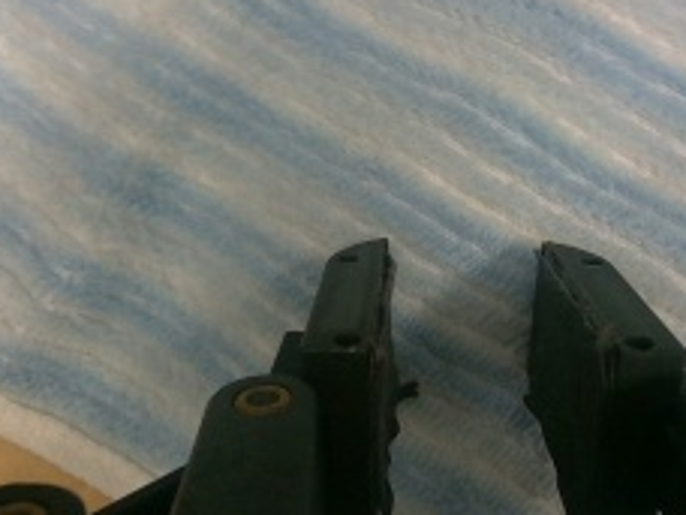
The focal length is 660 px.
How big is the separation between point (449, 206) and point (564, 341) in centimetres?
4.5

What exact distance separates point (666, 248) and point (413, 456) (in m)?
0.062

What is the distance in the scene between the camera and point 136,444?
5.28 inches

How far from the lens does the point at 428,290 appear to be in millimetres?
125

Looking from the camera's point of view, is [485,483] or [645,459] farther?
[485,483]

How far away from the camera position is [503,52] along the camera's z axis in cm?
12.1

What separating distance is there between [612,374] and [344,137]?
7.3cm

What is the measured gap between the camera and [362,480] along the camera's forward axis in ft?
0.251

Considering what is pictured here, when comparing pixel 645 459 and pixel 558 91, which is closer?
pixel 645 459

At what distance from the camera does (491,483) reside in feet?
0.400

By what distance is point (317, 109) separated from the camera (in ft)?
0.420

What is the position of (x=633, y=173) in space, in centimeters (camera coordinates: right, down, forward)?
(5.4, -1.6, 11.7)

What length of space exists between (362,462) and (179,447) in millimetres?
68

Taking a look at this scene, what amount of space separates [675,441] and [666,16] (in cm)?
8.3

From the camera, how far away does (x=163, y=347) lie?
13.3 cm

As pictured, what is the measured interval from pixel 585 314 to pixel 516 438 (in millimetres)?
51

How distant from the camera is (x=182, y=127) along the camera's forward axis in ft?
0.436

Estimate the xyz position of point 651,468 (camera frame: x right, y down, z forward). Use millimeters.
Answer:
(36, 25, 73)

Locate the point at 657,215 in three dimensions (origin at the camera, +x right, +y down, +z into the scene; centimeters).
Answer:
(5.8, -0.8, 11.6)

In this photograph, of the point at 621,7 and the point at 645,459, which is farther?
the point at 621,7

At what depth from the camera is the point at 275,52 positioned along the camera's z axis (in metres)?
0.129
